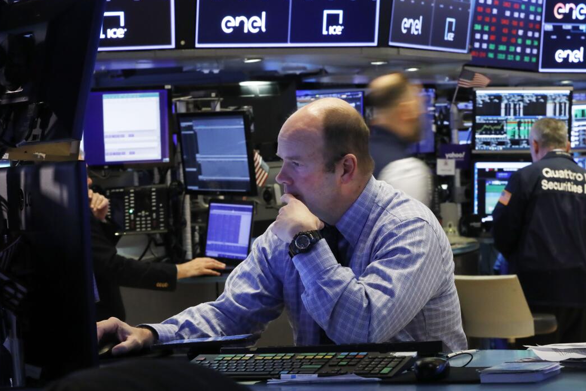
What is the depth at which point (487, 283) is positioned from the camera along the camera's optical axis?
4069mm

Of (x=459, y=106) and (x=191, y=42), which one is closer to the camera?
(x=191, y=42)

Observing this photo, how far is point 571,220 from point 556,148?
459 mm

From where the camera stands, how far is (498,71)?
5.84 m

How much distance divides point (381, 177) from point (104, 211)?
1393 mm

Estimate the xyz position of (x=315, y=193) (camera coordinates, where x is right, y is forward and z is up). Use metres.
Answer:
(0.06, 2.16, 0.01)

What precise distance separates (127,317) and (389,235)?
8.84 feet

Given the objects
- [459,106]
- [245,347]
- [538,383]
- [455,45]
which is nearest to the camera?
[538,383]

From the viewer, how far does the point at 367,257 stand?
2.11 metres

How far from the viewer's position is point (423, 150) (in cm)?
578

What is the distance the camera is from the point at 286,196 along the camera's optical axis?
2161mm

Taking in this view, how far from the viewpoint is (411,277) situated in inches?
78.1

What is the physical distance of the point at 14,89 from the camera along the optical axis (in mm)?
1615

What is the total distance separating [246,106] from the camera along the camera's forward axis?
14.9 feet

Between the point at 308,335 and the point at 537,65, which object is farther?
the point at 537,65

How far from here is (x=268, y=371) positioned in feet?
5.64

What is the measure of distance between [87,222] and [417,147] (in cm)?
445

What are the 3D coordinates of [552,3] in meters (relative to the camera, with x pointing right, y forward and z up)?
(1.93, 5.94, 1.42)

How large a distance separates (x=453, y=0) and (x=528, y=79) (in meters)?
1.51

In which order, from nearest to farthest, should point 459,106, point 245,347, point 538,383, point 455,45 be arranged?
point 538,383, point 245,347, point 455,45, point 459,106

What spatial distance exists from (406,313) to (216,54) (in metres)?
2.82

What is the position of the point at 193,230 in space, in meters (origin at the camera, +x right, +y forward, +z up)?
(-0.57, 4.59, -0.20)

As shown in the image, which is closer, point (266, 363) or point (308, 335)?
point (266, 363)
